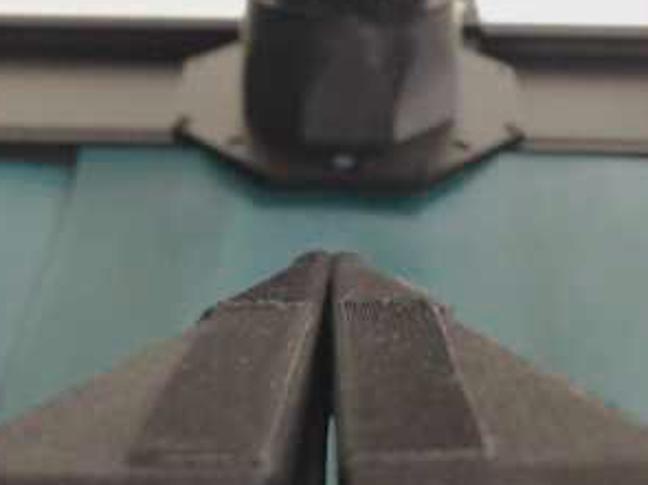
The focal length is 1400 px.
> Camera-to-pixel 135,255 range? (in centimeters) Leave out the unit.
56.8
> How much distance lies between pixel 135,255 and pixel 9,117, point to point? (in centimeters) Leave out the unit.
15.5
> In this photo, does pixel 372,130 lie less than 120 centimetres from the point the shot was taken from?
yes
